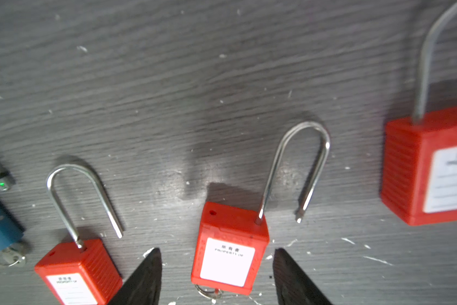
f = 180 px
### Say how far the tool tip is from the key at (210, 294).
The fingertips are 3.2 inches from the key at (210, 294).

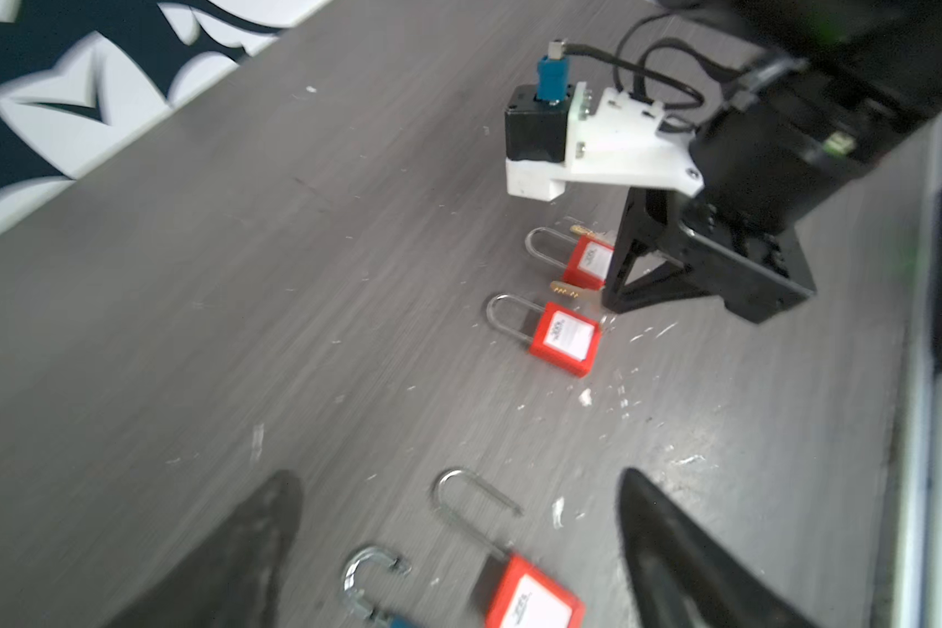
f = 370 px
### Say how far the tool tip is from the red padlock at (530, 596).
The fingertips are 6.7 inches from the red padlock at (530, 596).

